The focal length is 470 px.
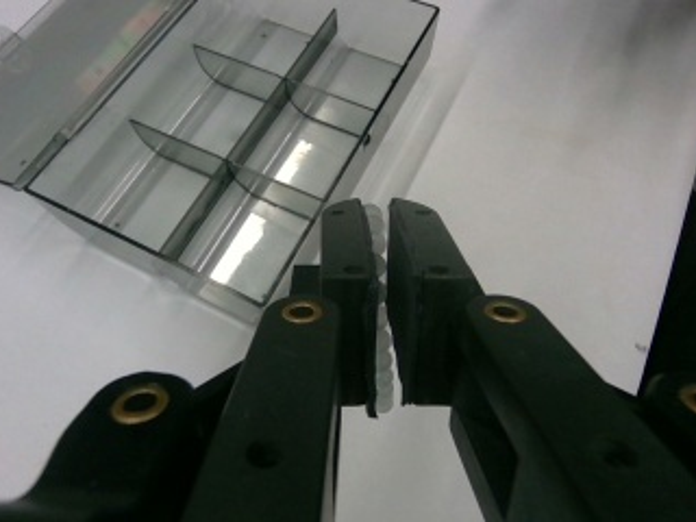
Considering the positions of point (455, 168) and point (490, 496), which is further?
point (455, 168)

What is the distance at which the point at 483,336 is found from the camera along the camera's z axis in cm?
7.1

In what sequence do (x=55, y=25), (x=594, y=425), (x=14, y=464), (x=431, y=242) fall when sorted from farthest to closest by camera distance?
(x=55, y=25)
(x=14, y=464)
(x=431, y=242)
(x=594, y=425)

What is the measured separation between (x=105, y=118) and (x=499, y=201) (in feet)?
0.67

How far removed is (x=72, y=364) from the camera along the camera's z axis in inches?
8.55

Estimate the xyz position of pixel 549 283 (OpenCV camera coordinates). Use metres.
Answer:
(0.097, 0.011, 0.230)

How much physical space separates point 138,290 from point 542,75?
0.853 ft

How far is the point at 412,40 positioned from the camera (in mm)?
265

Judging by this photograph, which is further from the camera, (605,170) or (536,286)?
(605,170)

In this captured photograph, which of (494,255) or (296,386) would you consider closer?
(296,386)

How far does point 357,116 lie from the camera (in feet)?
0.82

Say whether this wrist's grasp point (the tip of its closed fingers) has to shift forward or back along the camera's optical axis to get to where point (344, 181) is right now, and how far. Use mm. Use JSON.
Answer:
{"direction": "forward", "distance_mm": 103}

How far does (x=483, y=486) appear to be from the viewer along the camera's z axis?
0.07 m

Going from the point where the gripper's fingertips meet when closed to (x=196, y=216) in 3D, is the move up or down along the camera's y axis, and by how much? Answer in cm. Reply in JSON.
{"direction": "up", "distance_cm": 2.4}

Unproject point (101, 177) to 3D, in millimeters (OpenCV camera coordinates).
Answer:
(-130, -44, 246)

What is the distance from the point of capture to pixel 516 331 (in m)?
0.07

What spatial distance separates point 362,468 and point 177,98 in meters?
0.22

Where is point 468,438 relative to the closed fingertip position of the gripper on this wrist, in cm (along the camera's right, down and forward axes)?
(1.2, 2.8, -3.3)

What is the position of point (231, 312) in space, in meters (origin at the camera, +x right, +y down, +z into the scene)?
(-0.054, 0.024, 0.219)

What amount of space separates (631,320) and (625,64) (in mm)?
165

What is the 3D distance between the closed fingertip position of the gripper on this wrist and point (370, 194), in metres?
0.15

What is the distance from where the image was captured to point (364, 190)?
0.25 m

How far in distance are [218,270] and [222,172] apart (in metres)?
0.05

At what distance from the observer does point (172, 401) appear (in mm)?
61

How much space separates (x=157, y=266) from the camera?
21.3 centimetres

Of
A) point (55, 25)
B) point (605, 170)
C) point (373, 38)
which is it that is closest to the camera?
point (605, 170)

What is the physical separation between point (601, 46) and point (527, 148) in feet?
0.32
